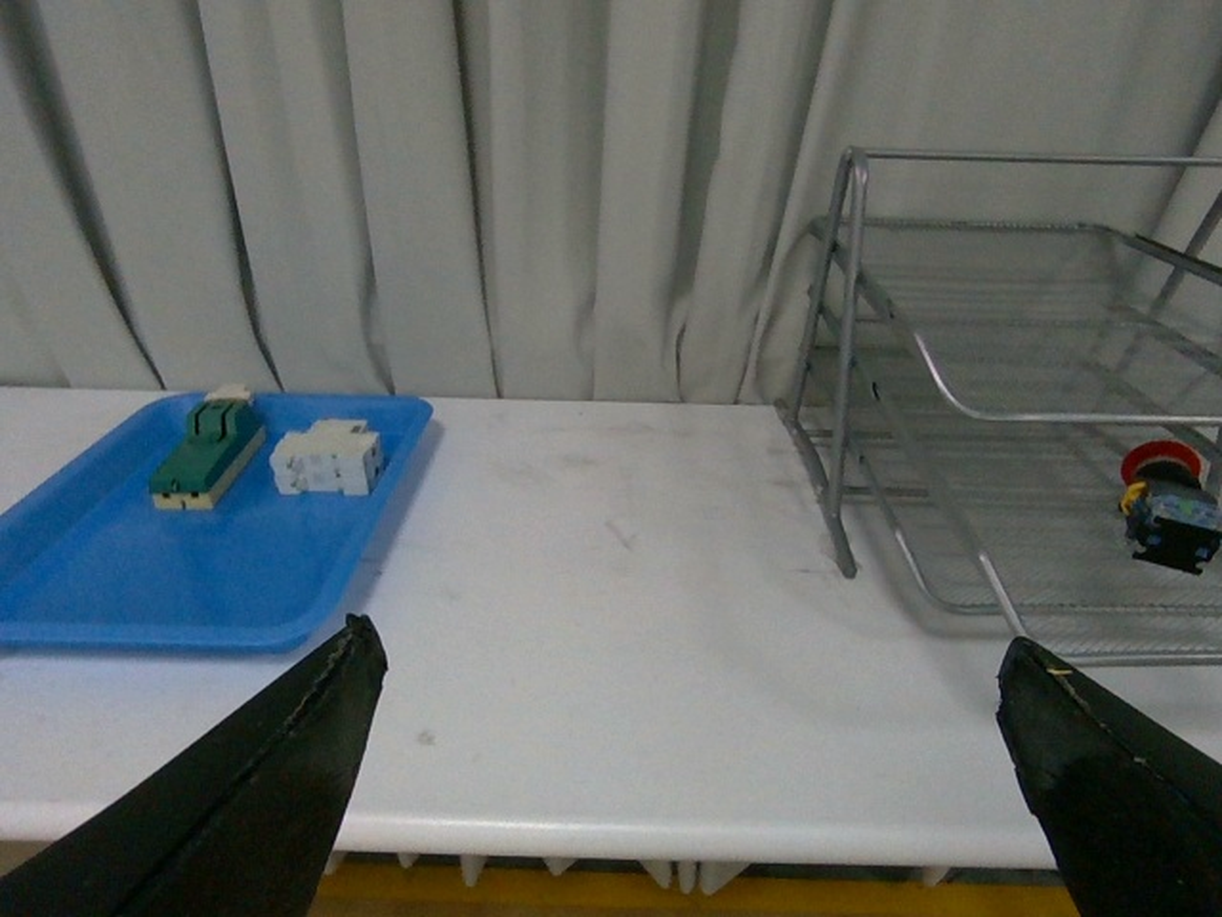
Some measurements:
Operator: Quick check: the white blocky component wider than 57 millimeters? True or false?
Robot: True
Operator: Work out whether the button or the rack is the more distant one. Reply in plain English.
Robot: Of the button and the rack, the one farther from the camera is the rack.
Operator: Say the depth of the green-topped cream block. Reply in plain English.
Robot: The camera depth at the green-topped cream block is 598 millimeters.
